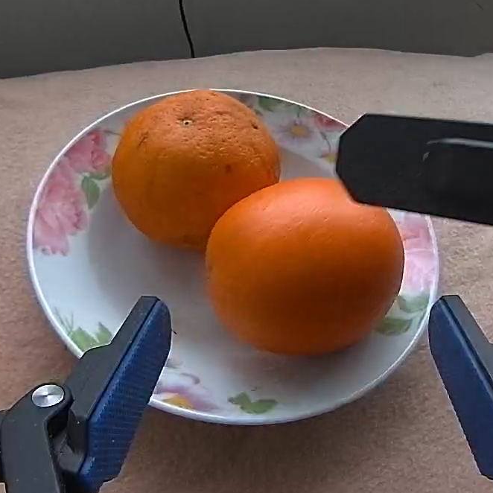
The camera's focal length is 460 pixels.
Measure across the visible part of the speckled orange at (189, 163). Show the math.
True size: about 7.1 cm
Endpoints: (128, 220), (250, 108)
Size in the image = sqrt((250 - 128)^2 + (220 - 108)^2) = 166 px
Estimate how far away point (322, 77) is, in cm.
34.8
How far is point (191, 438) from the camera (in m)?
0.15
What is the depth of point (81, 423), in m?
0.07
